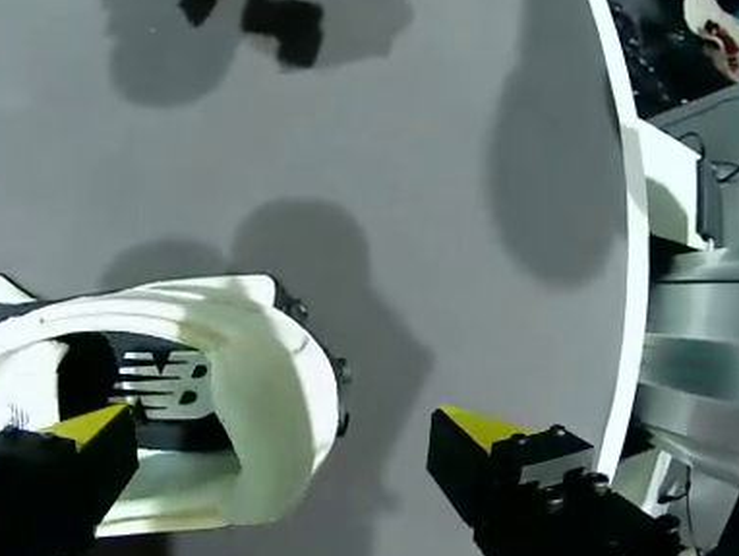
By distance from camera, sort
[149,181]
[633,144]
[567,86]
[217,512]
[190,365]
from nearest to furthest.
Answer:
[217,512] < [190,365] < [149,181] < [567,86] < [633,144]

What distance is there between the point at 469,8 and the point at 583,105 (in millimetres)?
114

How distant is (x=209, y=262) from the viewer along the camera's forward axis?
0.191 metres

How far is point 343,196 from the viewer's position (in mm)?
211

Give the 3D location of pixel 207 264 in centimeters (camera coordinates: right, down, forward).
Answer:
(-7.9, -0.7, 19.1)

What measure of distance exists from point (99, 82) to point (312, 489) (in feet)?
0.847

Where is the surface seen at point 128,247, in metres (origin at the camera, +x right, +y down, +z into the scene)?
(-0.119, -0.015, 0.179)

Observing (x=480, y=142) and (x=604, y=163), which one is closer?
(x=480, y=142)

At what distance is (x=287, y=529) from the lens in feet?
0.663

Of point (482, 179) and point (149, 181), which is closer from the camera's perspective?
point (149, 181)

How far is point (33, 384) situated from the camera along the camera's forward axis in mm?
93

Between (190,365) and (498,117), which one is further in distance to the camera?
(498,117)

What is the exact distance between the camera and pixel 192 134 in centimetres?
18.8

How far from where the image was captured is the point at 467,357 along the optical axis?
0.763ft

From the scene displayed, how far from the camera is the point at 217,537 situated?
190 mm

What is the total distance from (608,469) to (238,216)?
35.3 cm

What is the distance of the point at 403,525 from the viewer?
0.223 meters

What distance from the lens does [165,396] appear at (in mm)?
148

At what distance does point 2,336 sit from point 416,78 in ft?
0.789

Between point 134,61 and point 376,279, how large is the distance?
0.183m

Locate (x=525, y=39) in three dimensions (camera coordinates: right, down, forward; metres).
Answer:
(0.124, -0.173, 0.253)

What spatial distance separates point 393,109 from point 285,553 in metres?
0.267

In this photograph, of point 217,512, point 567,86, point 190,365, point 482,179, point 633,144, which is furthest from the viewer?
point 633,144
